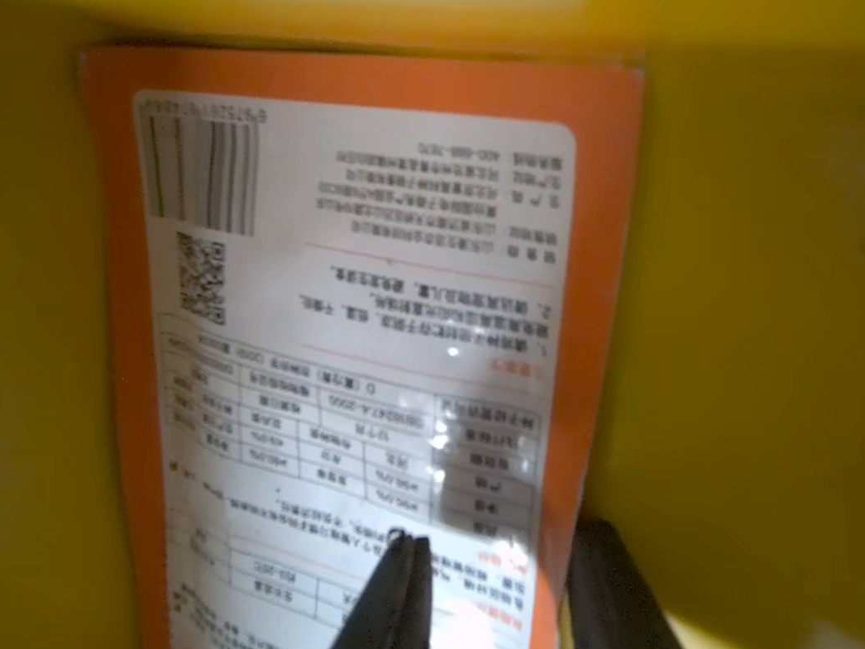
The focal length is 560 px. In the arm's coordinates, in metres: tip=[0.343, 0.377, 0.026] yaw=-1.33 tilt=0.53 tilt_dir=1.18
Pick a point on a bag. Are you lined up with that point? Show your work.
Bag: pixel (346, 303)
Going straight down, the gripper lands at: (522, 570)
Offset right in the picture ≈ -0.033 m
Offset up in the picture ≈ 0.042 m
Picture right, in the arm's axes = (cos(yaw), sin(yaw)) = (cos(-1.33), sin(-1.33)) = (0.238, -0.971)
Picture up, in the arm's axes = (-sin(yaw), cos(yaw)) = (0.971, 0.238)
Move = offset right · picture right + offset up · picture up = -0.033 · (0.238, -0.971) + 0.042 · (0.971, 0.238) = (0.033, 0.042) m
Goal = tip + move = (0.343, 0.377) + (0.033, 0.042) = (0.376, 0.419) m
Length of the move = √(0.033² + 0.042²) = 0.053 m
Lined up (within 0.02 m)? 0.053 ≥ 0.02, so no
